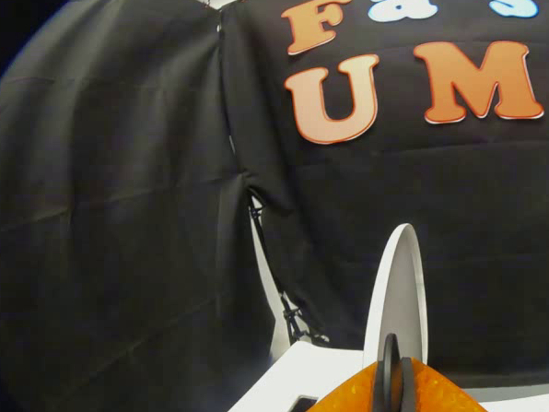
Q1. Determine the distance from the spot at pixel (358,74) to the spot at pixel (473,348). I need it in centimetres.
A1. 125.4 cm

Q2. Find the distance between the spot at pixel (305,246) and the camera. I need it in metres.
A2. 1.250 m

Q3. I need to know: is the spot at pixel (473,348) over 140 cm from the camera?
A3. no

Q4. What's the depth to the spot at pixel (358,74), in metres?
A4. 0.922 m

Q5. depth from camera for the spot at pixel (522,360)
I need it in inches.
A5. 28.3 in

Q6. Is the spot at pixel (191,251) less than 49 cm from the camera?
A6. no

